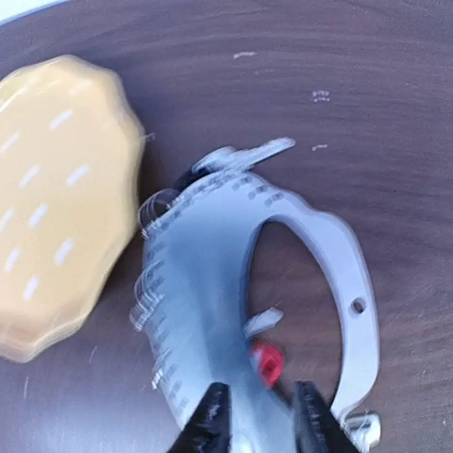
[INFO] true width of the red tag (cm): 1.4
